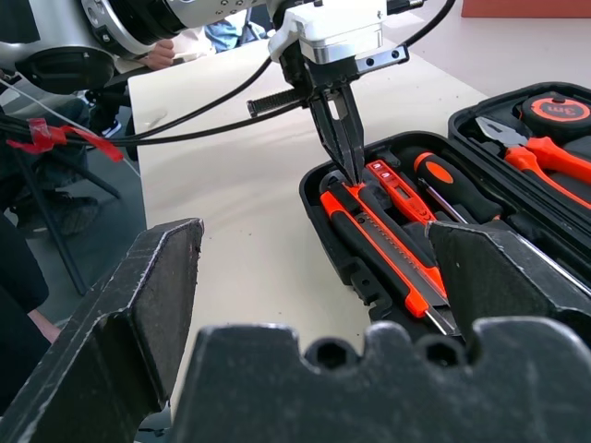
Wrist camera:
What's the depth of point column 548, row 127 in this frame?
The z-distance from the camera to point column 548, row 127 is 0.302 metres.

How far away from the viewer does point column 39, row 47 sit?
From the lens, point column 39, row 47 is about 0.258 metres away.

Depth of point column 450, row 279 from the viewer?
Along the camera's viewing axis, point column 450, row 279 is 0.092 metres out.

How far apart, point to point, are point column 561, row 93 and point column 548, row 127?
From point column 561, row 93 to point column 548, row 127 it is 0.071 metres.

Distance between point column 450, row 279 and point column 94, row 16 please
The distance of point column 450, row 279 from point column 94, row 16 is about 0.304 metres.

